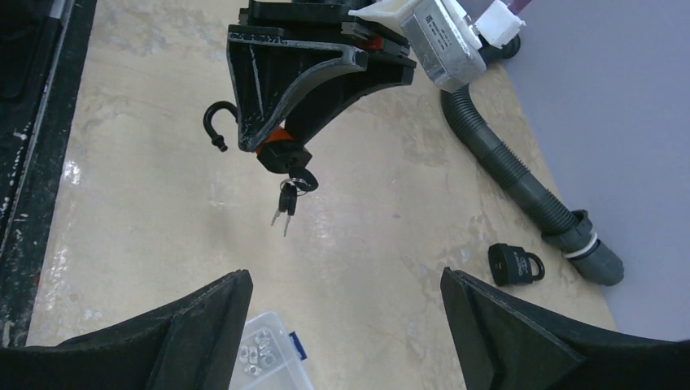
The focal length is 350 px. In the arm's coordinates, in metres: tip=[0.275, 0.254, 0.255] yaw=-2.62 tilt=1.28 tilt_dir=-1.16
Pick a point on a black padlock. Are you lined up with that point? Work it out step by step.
Black padlock: at (508, 257)
Where the gripper would land if lowered vertically: (263, 350)
Offset right in the picture ≈ 0.307 m
Offset up in the picture ≈ 0.121 m
Picture right, in the arm's axes = (cos(yaw), sin(yaw)) = (cos(-2.62), sin(-2.62)) = (-0.867, -0.498)
Picture up, in the arm's axes = (-sin(yaw), cos(yaw)) = (0.498, -0.867)
Move = offset right × picture right + offset up × picture up = 0.307 × (-0.867, -0.498) + 0.121 × (0.498, -0.867) = (-0.206, -0.258) m
New position = tip + move = (0.275, 0.254) + (-0.206, -0.258) = (0.069, -0.004) m
Length of the move = √((-0.206)² + (-0.258)²) = 0.330 m
Lined up (within 0.02 m)? 0.330 ≥ 0.02, so no
